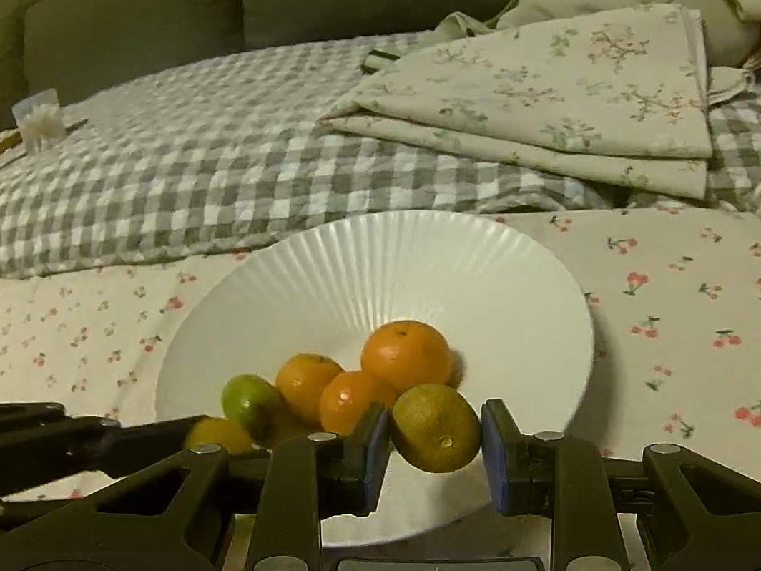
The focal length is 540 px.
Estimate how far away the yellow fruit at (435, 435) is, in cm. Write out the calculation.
True span ≈ 2.2 cm
Edge pixels: (435, 384), (435, 471)
Apparent span = 471 − 384 = 87 px
Distance = focal length × true span / apparent span = 540 × 2.2 / 87 = 13.7 cm
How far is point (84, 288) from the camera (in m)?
0.388
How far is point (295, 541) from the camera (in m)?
0.064
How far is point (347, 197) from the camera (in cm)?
37.1
